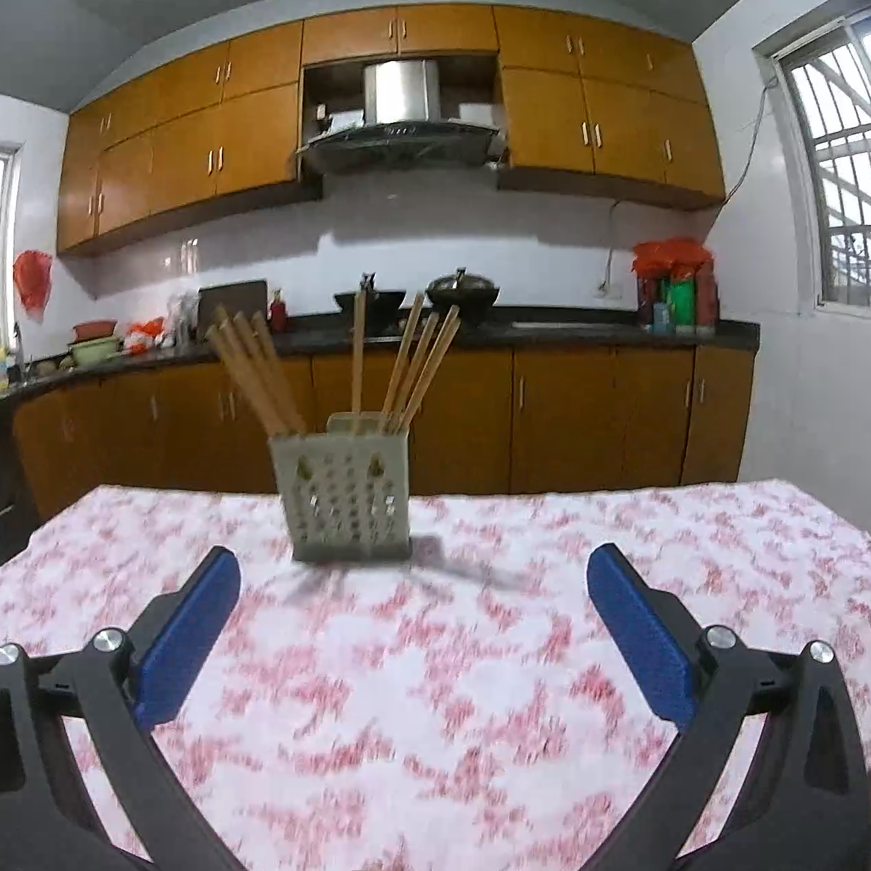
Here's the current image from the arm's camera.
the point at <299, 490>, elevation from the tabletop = 8 cm
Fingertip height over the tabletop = 18 cm
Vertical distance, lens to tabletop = 25 cm
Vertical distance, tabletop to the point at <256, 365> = 21 cm
